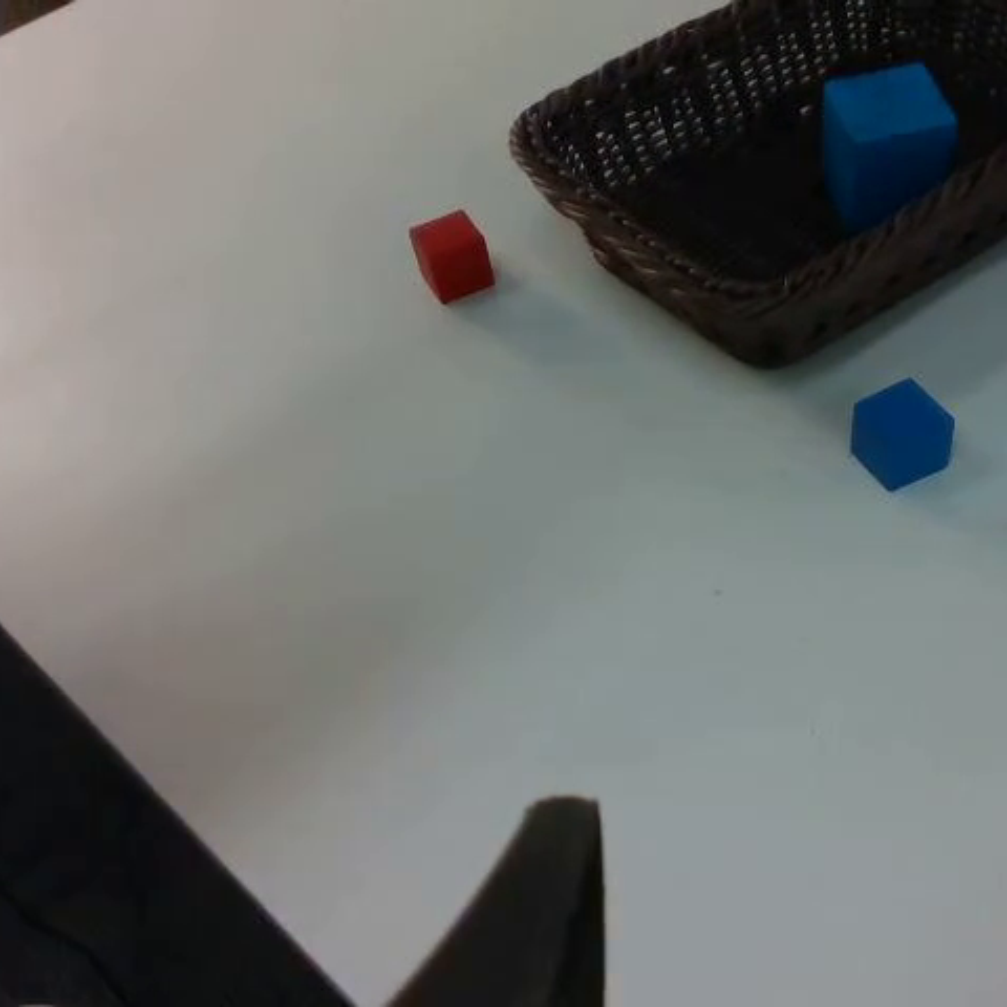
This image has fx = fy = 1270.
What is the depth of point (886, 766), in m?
0.439
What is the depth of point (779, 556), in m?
0.504
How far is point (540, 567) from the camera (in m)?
0.511
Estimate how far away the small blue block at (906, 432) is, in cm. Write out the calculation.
Physical size: about 4.2 cm
Edge pixels: (854, 456), (948, 413)
Size in the image = sqrt((948 - 854)^2 + (456 - 413)^2) = 103 px
Distance = focal length * physical size / size in the image = 1270 * 4.2 / 103 = 51.8 cm
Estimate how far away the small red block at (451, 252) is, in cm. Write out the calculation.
Physical size: about 3.7 cm
Edge pixels: (439, 219), (467, 294)
Size in the image = sqrt((467 - 439)^2 + (294 - 219)^2) = 80 px
Distance = focal length * physical size / size in the image = 1270 * 3.7 / 80 = 58.7 cm
